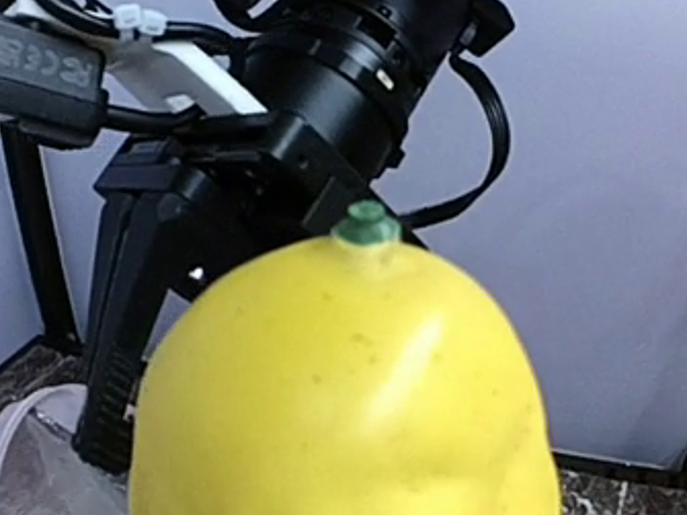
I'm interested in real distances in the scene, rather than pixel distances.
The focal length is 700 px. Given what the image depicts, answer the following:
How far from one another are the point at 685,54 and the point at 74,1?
45.8cm

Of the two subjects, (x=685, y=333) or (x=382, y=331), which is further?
(x=685, y=333)

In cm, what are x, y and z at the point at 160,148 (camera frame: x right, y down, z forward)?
(-5.5, -3.2, 20.5)

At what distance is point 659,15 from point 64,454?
1.576 ft

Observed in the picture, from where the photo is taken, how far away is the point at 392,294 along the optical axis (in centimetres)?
7.2

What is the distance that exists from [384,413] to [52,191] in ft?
2.503

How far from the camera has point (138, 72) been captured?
0.594 feet

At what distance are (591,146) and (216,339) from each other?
1.665ft

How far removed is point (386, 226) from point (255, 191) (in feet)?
0.377

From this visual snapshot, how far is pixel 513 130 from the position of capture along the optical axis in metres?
0.545

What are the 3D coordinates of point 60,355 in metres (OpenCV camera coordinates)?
(-0.317, 0.112, 0.742)

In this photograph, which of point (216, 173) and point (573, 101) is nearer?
point (216, 173)

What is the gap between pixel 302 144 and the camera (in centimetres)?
16.9

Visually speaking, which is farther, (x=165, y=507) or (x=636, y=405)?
(x=636, y=405)

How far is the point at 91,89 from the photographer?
164 mm

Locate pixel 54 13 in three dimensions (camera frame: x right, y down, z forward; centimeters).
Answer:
(-7.0, -5.8, 15.2)

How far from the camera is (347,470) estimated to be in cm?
6.7

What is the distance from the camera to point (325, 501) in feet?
0.219

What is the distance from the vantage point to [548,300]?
598 mm

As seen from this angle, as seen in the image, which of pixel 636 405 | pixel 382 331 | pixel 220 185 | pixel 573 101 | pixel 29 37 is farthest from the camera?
pixel 636 405

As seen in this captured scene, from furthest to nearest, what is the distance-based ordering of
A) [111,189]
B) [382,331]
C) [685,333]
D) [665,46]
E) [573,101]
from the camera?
[685,333], [573,101], [665,46], [111,189], [382,331]

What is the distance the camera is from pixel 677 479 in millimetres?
569

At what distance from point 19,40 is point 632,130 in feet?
1.546
